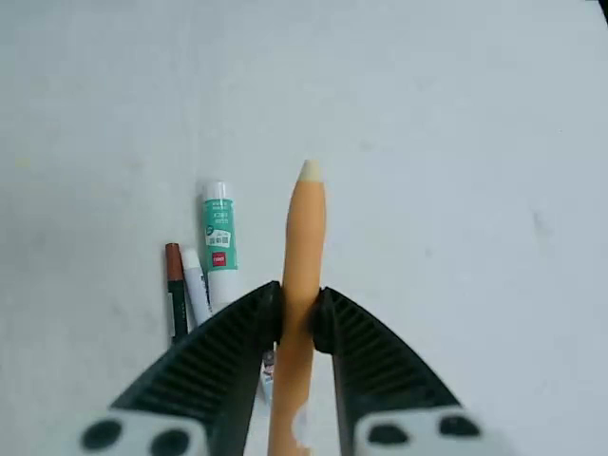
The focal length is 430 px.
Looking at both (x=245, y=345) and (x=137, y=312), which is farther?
(x=137, y=312)

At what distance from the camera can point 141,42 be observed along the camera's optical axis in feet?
0.98

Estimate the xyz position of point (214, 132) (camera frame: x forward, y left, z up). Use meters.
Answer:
(0.304, 0.070, 0.068)

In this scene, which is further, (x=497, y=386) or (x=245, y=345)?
(x=497, y=386)

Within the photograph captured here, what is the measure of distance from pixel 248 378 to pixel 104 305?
0.675ft

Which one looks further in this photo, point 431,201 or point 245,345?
point 431,201

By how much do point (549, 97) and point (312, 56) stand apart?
210 mm

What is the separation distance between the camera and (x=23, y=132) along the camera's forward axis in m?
0.27

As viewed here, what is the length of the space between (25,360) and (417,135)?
0.31m

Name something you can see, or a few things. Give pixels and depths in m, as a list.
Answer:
- orange pen [306,238]: 0.130 m

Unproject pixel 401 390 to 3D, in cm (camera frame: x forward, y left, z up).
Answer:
(8.9, -1.8, -3.4)

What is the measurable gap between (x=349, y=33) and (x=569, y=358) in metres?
0.31

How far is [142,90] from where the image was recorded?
11.62 inches

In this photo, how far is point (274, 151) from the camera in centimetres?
31.5

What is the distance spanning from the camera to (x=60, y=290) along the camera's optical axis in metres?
0.27

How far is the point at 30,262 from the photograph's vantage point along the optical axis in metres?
0.27

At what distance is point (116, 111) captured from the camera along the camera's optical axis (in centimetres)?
28.9

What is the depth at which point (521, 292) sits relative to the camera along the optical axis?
1.100ft
